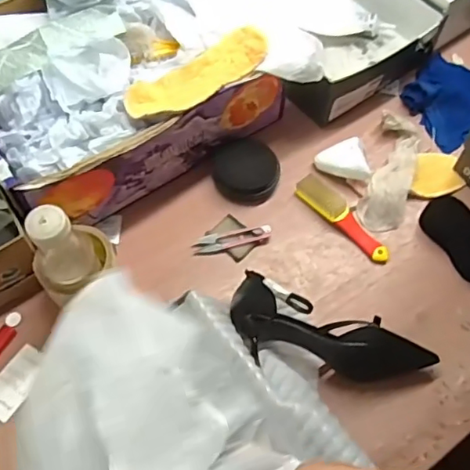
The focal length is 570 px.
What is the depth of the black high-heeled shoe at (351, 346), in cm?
65.6
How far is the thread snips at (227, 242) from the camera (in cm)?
75.9
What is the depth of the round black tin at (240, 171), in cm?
79.7
